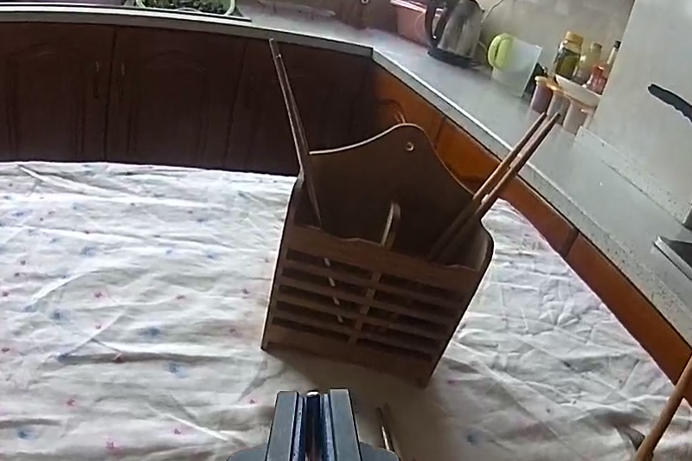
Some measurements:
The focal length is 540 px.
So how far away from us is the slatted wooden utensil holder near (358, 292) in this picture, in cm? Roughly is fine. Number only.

39

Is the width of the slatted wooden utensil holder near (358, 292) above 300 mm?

No

